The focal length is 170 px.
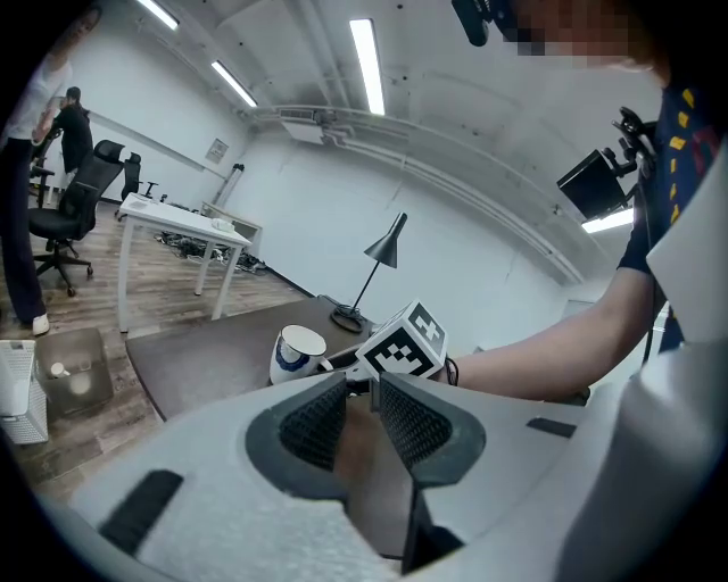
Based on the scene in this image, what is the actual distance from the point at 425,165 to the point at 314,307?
2.69 m

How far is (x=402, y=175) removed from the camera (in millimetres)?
2784

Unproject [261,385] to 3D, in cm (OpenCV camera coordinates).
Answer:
(-15.9, 15.0, 22.3)

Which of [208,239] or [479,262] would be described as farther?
[479,262]

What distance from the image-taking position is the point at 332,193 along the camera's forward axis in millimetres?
2990

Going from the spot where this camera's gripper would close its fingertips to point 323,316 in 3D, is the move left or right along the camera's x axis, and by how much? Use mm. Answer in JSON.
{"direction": "left", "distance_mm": 151}

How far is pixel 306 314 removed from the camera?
0.55 meters

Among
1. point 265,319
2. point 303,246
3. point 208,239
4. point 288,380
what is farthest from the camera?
point 303,246

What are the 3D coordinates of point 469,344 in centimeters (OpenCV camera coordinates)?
(186.3, 97.1, 266.3)

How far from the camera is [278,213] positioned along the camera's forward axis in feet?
10.41

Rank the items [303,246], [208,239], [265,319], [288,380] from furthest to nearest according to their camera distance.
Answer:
[303,246] > [208,239] > [265,319] > [288,380]

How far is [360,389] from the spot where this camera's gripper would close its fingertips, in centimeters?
11.3

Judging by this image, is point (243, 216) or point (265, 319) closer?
point (265, 319)

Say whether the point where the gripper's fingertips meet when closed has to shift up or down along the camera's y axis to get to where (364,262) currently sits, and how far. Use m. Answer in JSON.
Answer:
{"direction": "up", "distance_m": 0.537}

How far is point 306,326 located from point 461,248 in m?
2.96

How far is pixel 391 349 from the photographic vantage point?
0.526 ft

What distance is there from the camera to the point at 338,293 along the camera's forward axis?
3029mm

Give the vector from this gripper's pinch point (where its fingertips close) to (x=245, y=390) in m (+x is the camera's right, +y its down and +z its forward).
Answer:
(-0.179, 0.093, 0.089)

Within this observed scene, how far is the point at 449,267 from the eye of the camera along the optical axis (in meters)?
2.69

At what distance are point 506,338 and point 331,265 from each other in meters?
3.47

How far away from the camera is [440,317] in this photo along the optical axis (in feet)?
8.99

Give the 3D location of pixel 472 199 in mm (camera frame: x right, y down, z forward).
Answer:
(1651, -1369, 2157)

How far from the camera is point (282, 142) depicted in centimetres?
313.1

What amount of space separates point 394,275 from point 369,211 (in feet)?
4.01

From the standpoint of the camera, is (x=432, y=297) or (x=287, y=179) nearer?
(x=432, y=297)

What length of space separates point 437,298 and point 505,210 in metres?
1.75

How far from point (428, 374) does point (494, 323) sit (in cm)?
333.2
